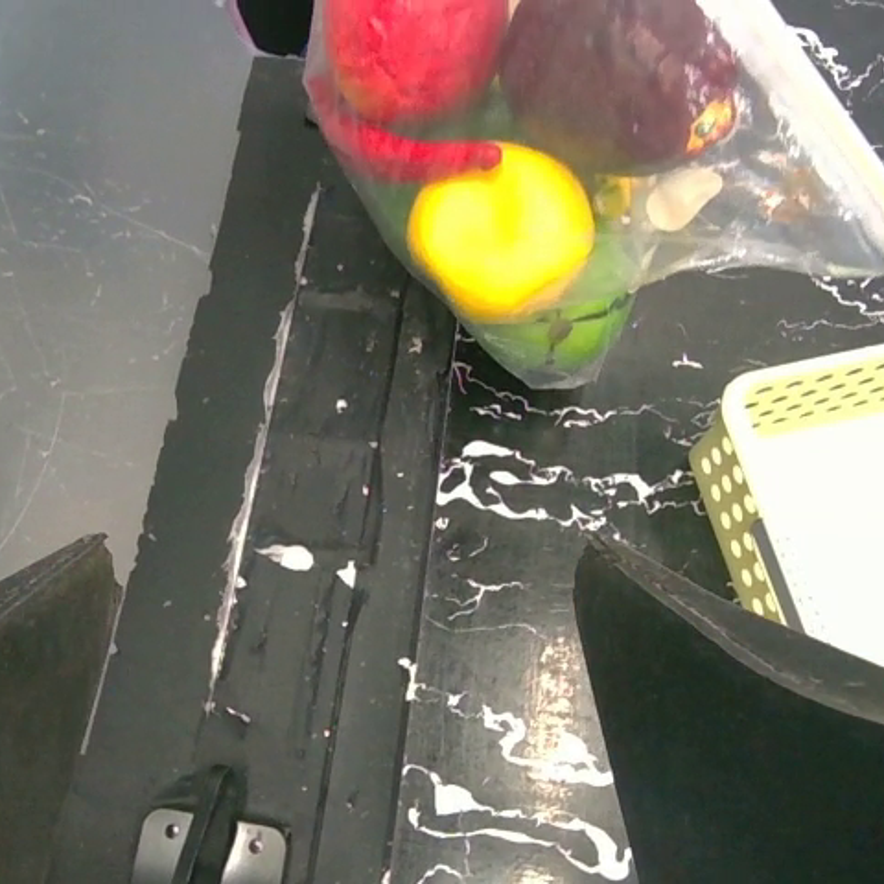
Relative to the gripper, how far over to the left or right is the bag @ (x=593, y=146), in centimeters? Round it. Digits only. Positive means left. -10
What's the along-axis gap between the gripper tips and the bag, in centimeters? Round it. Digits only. 18
